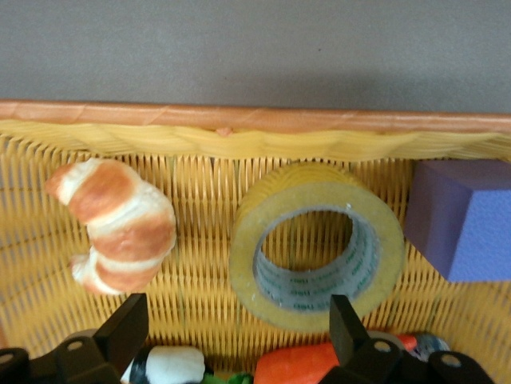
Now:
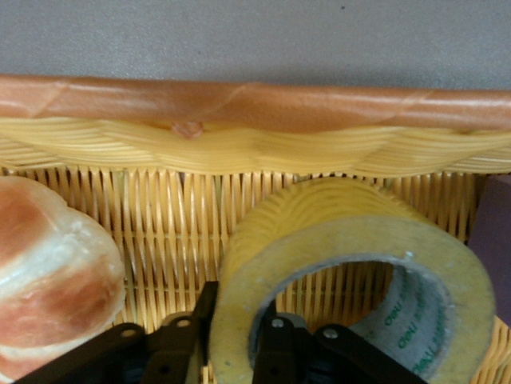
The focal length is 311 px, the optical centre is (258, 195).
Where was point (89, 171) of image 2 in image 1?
[150, 156]
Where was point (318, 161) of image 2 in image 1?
[302, 150]
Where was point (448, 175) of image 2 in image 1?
[392, 160]
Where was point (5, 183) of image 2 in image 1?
[109, 163]
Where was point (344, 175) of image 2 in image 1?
[321, 160]
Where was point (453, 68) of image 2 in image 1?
[395, 88]
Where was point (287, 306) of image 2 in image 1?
[283, 252]
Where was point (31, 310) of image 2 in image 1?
[129, 237]
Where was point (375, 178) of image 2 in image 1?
[343, 162]
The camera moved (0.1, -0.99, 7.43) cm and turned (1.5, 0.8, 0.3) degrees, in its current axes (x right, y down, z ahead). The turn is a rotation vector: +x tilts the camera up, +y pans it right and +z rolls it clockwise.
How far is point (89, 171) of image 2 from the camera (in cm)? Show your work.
In image 1: (150, 156)
Lens distortion: small
With the camera's turn undone = (150, 156) rotated by (-1.5, -0.8, -0.3) degrees = (145, 165)
Disparity in x = 145 - 89 = 56 px
Pixels from centre = 145 - 258 = -113 px
Depth = (focal length × move right - pixels from centre × move ahead) / disparity = (311 × 0.1 - (-113) × 7.43) / 56 = (31.1 - (-839.59)) / 56 = 870.69 / 56 = 15.5 cm
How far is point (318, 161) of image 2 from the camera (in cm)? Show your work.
In image 1: (302, 150)
Lens distortion: small
With the camera's turn undone = (302, 150) rotated by (-1.5, -0.8, -0.3) degrees = (297, 158)
Disparity in x = 297 - 318 = -21 px
Pixels from centre = 297 - 258 = 39 px
Depth = (focal length × move right - pixels from centre × move ahead) / disparity = (311 × 0.1 - 39 × 7.43) / (-21) = (31.1 - 289.77) / (-21) = -258.67 / (-21) = 12.3 cm
